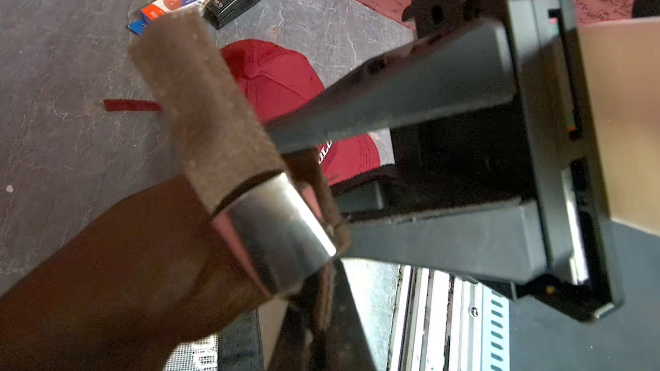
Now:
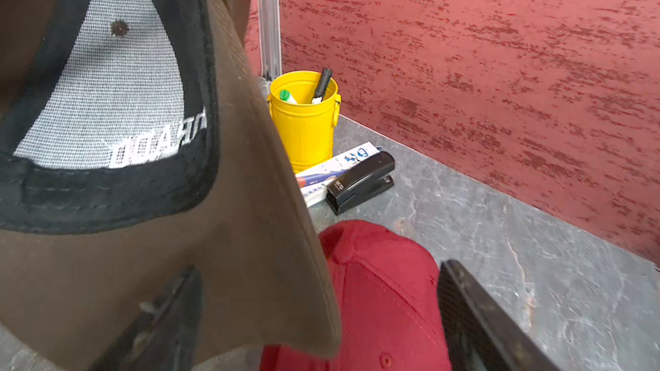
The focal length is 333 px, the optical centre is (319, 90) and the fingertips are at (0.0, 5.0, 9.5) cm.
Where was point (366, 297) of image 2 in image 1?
[271, 97]
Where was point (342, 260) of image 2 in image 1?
[251, 76]
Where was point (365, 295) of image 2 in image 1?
[271, 95]
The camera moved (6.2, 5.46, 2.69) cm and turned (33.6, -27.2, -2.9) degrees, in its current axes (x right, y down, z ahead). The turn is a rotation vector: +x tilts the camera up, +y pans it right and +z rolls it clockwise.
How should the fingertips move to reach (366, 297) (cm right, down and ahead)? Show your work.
In image 1: (271, 97)
Lens distortion: small
Corrected for the turn = (271, 97) rotated by (-33.6, 27.2, 2.9) degrees = (440, 334)
Parallax in x = 440 - 366 = 74 px
Pixels from centre = 440 - 319 = 121 px
Depth = (focal length · move right - pixels from centre · move ahead) / parallax = (333 · 6.2 - 121 · 2.69) / 74 = (2064.6 - 325.49) / 74 = 1739.11 / 74 = 23.5 cm
Right of the camera ≈ 3.3 cm
Down from the camera ≈ 13.7 cm
From the fingertips = (right, down, depth) - fingertips = (3.3, 13.7, 23.5) - (0.0, 5.0, 9.5) = (3.3, 8.7, 14.0) cm
Between the fingers? no
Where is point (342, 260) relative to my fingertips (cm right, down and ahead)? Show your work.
In image 1: (251, 76)
Lens distortion: small
Corrected for the turn = (251, 76) rotated by (-33.6, 27.2, 2.9) degrees = (415, 298)
Parallax in x = 415 - 342 = 73 px
Pixels from centre = 415 - 319 = 96 px
Depth = (focal length · move right - pixels from centre · move ahead) / parallax = (333 · 6.2 - 96 · 2.69) / 73 = (2064.6 - 258.24) / 73 = 1806.36 / 73 = 24.7 cm
Right of the camera ≈ 1.7 cm
Down from the camera ≈ 11.8 cm
From the fingertips = (right, down, depth) - fingertips = (1.7, 11.8, 24.7) - (0.0, 5.0, 9.5) = (1.7, 6.8, 15.2) cm
Between the fingers? no
